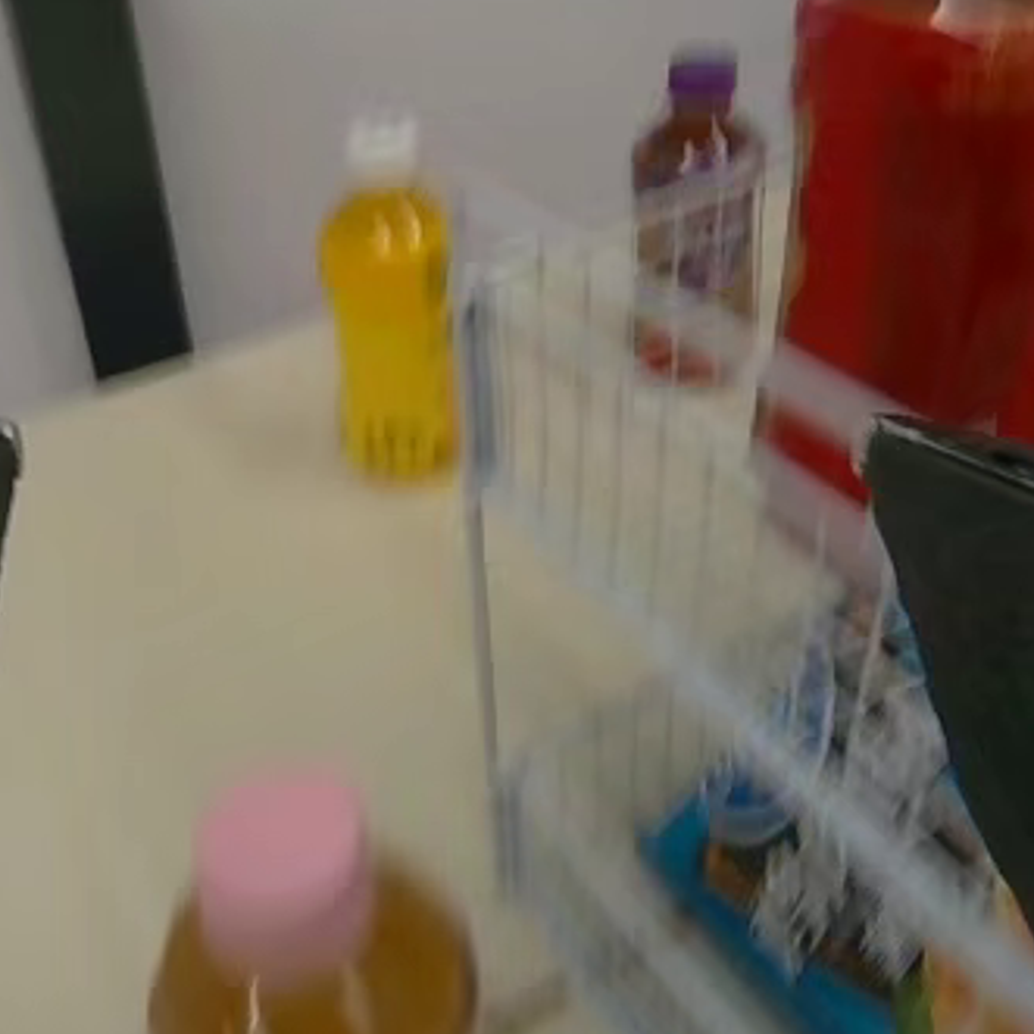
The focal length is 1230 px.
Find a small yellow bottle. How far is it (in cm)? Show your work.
Position in the image: (392, 323)
Endpoints: (380, 120), (391, 482)
Size in pixels = sqrt((391 - 380)**2 + (482 - 120)**2) = 362 px
True size ~ 16.1 cm
Distance from the camera = focal length * true size / size in pixels = 1230 * 16.1 / 362 = 54.7 cm
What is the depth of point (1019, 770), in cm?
8.0
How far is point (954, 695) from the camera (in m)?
0.089
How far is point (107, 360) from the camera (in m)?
0.814
